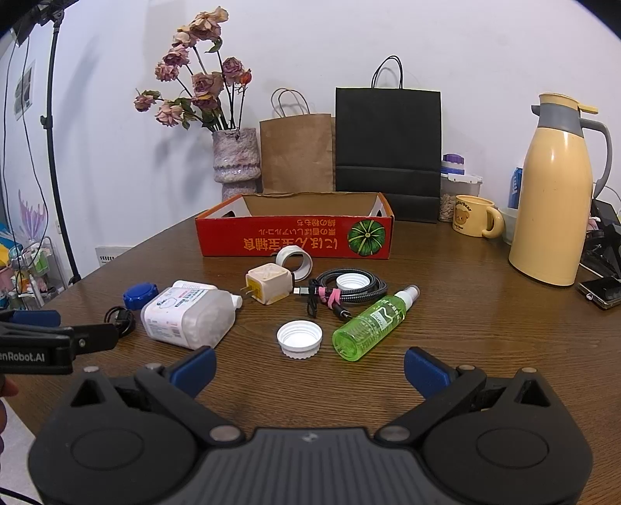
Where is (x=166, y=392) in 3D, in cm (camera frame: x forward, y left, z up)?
(6.8, 4.0, -3.1)

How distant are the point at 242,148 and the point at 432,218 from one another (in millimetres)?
502

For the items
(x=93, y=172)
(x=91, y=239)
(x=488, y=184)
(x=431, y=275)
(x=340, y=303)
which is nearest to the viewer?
(x=340, y=303)

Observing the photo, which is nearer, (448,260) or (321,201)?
(448,260)

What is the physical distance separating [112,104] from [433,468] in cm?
132.0

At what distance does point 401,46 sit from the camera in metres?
0.544

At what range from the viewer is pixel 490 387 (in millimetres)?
74

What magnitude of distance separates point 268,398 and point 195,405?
156 mm

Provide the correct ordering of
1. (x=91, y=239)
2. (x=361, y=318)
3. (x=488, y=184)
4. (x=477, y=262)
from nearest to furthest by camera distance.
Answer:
1. (x=361, y=318)
2. (x=477, y=262)
3. (x=488, y=184)
4. (x=91, y=239)

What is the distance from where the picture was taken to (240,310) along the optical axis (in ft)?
1.065

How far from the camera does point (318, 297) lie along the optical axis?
0.324 m

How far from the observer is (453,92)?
0.573 m

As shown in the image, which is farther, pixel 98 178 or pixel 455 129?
pixel 98 178

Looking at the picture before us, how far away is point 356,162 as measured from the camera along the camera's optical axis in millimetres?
626

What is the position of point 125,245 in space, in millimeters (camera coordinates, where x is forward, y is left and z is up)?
(1057, 808, 152)

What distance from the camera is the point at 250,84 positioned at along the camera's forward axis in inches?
26.72

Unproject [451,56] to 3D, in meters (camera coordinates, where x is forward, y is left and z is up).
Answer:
(0.523, -0.369, 0.591)

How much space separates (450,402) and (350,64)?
81.0 cm

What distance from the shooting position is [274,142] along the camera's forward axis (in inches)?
27.68

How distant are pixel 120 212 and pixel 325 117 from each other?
911mm

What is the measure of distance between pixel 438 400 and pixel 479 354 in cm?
21.4

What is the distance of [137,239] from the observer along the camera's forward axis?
1028 mm
